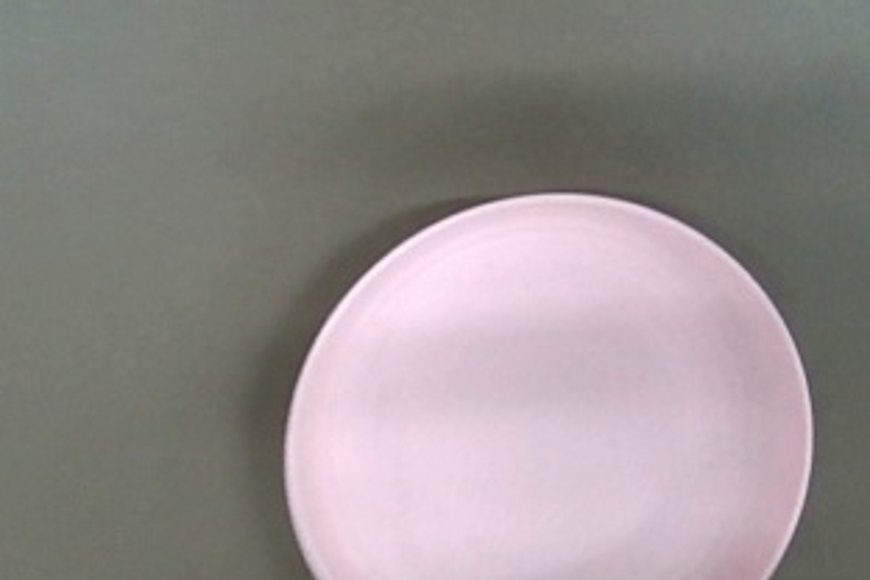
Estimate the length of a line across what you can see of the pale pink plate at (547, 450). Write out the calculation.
Actual span ≈ 19.9 cm
Edge pixels: (288, 447), (810, 447)
Span in the image = 810 − 288 = 522 px
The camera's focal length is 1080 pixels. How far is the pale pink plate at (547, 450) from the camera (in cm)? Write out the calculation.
Depth = focal length × actual span ÷ span in the image = 1080 × 19.9 ÷ 522 = 41.2 cm
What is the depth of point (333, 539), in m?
0.413
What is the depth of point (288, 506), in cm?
42.3
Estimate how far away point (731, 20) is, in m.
0.411
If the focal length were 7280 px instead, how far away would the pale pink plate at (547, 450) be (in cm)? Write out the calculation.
Depth = focal length × actual span ÷ span in the image = 7280 × 19.9 ÷ 522 = 277.5 cm
